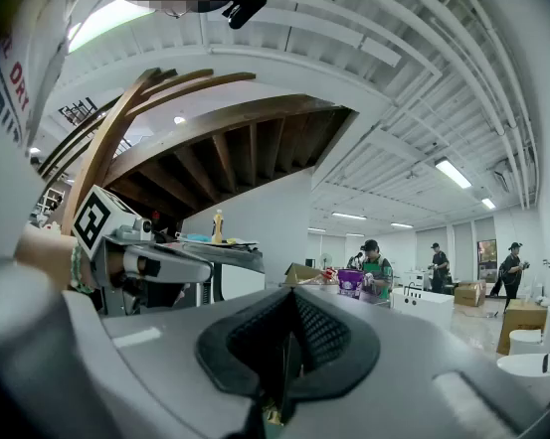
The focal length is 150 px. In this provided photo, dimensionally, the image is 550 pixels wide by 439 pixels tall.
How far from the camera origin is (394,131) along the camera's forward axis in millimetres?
1358

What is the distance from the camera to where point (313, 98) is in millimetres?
1013

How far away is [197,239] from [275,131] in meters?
1.064

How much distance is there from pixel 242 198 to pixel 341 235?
5.014 m

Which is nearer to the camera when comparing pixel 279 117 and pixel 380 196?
pixel 279 117

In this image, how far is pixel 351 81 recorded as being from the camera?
805 millimetres

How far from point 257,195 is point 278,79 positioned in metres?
1.432

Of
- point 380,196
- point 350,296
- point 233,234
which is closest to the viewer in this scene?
point 350,296

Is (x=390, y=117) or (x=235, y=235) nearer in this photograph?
(x=390, y=117)

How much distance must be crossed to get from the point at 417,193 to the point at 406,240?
294.0 centimetres

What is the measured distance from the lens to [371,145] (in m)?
1.705

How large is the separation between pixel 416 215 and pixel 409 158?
11.164ft

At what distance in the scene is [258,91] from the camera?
95.9cm

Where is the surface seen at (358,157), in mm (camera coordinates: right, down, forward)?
(1292, -979, 2020)

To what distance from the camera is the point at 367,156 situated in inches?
76.64

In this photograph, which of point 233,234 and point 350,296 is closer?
point 350,296

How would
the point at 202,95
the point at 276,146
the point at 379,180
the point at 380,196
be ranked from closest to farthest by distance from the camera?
1. the point at 202,95
2. the point at 276,146
3. the point at 379,180
4. the point at 380,196

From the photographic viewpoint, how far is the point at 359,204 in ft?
12.087

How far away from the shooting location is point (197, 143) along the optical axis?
1.017 metres

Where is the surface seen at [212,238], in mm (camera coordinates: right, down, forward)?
(-393, 122, 920)

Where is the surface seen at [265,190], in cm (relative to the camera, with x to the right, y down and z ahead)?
(-14.6, -42.1, 214.1)

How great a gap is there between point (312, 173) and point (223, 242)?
1.892m

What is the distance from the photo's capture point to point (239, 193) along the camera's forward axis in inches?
81.26
